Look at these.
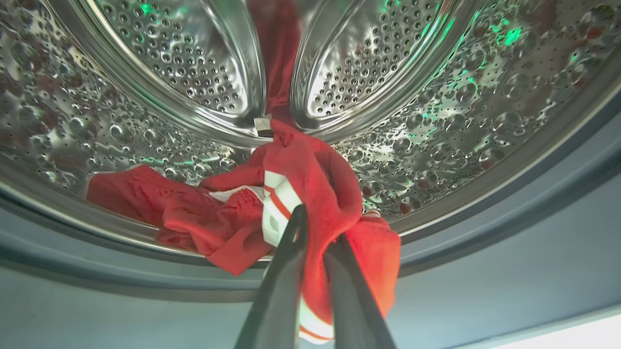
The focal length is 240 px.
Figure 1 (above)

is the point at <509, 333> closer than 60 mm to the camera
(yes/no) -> no
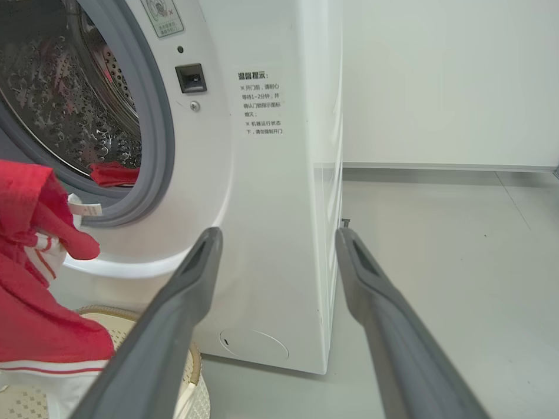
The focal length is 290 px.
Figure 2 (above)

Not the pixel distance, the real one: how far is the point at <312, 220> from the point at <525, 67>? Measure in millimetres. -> 667 mm
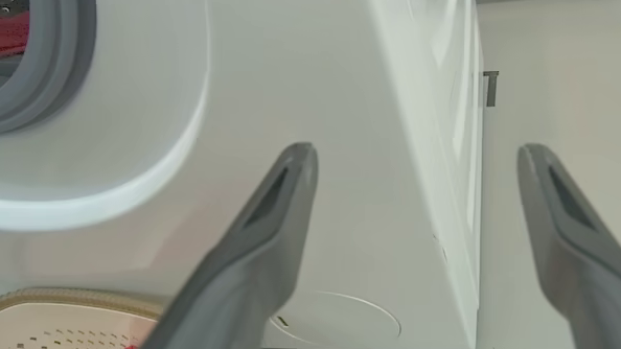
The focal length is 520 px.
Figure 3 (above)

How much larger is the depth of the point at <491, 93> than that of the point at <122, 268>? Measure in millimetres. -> 243 mm
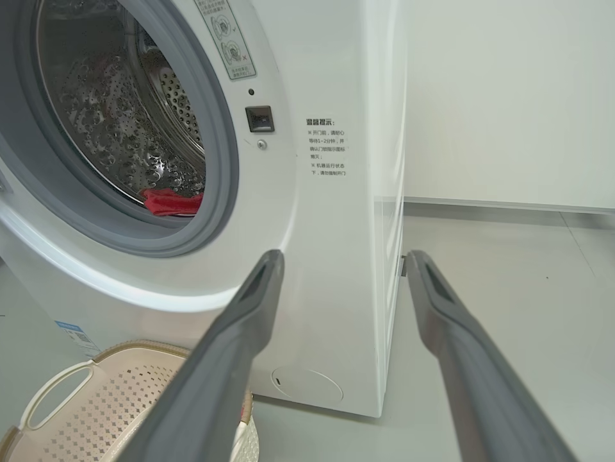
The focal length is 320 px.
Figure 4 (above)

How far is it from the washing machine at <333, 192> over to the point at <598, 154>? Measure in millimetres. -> 731 mm
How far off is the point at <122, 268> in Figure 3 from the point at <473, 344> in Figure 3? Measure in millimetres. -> 249 mm
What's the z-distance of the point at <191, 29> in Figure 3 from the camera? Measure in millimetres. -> 227 mm
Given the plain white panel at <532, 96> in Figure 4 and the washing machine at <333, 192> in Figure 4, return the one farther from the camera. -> the plain white panel
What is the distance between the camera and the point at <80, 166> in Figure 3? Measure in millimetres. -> 328 mm
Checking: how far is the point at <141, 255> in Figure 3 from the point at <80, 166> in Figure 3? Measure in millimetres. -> 67 mm
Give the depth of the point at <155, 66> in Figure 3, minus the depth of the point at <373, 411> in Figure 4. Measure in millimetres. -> -131 mm
